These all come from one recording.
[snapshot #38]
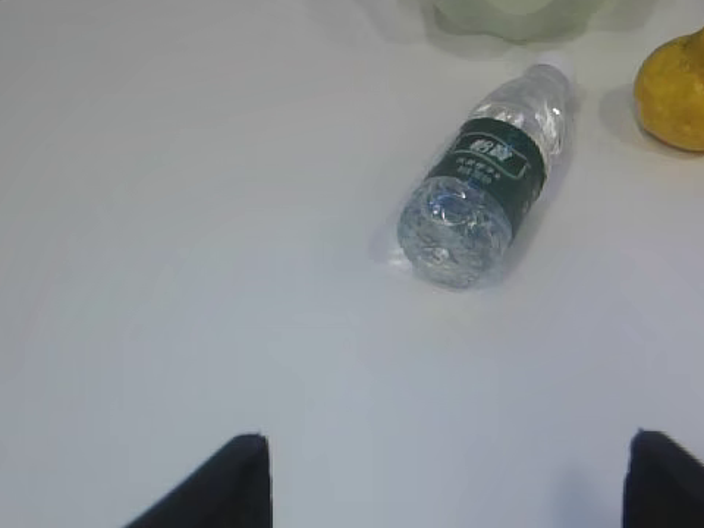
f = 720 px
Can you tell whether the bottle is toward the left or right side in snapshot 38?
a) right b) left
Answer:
a
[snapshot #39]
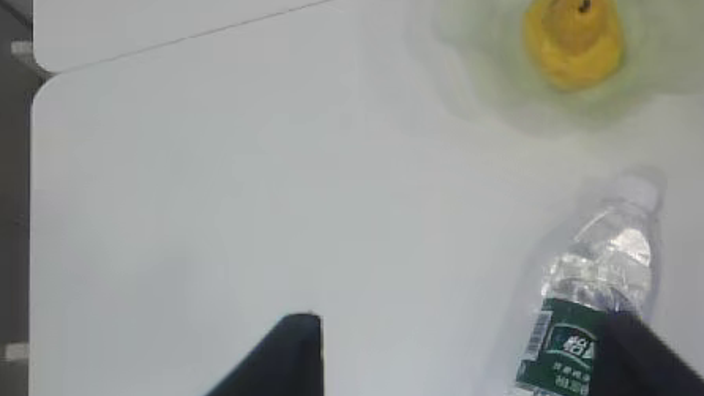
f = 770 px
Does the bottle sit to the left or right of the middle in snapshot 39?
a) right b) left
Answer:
a
